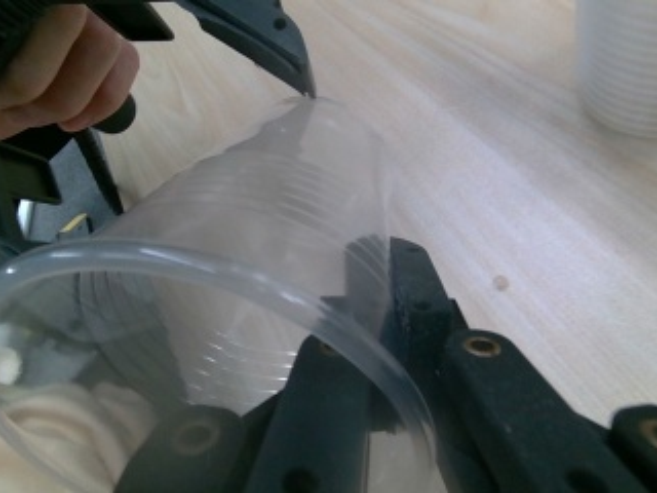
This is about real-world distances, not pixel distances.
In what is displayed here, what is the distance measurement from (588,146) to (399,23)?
0.443 ft

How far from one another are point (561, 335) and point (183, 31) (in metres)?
0.356

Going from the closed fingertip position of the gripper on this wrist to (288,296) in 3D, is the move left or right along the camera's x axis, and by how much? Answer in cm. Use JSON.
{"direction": "left", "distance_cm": 1.9}

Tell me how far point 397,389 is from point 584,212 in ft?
0.456

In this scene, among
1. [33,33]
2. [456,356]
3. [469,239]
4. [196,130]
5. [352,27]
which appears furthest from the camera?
[196,130]

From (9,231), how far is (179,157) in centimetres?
19.7

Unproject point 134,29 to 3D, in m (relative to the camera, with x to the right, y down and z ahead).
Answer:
(-0.055, -0.062, 0.128)

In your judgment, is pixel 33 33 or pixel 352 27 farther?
pixel 352 27

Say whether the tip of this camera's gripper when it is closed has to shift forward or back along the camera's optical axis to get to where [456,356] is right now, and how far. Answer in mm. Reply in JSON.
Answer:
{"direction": "back", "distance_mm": 41}

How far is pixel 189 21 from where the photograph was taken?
1.206ft

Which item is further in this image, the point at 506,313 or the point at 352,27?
the point at 352,27

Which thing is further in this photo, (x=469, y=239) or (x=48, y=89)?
(x=469, y=239)

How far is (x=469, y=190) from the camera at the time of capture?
199 millimetres

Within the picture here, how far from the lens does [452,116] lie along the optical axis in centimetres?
21.8

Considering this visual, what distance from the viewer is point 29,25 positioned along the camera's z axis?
13.4 centimetres

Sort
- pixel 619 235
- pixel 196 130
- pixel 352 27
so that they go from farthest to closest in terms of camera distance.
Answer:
pixel 196 130 > pixel 352 27 > pixel 619 235

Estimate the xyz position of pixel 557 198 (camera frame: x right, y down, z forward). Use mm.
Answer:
(94, -20, 180)

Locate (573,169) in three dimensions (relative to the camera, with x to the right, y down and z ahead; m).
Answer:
(0.102, -0.032, 0.182)

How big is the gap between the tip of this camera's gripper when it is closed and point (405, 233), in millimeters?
98

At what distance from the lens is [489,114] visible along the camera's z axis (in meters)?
0.209

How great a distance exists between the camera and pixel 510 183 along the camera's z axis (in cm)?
19.2

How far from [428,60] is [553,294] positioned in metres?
0.142

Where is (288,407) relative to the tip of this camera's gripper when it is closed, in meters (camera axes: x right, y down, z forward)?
(-0.018, 0.013, -0.052)

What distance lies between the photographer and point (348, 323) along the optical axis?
75 mm

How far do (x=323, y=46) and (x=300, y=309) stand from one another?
24.9cm

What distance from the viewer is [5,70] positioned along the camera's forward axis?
5.47 inches

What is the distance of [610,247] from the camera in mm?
164
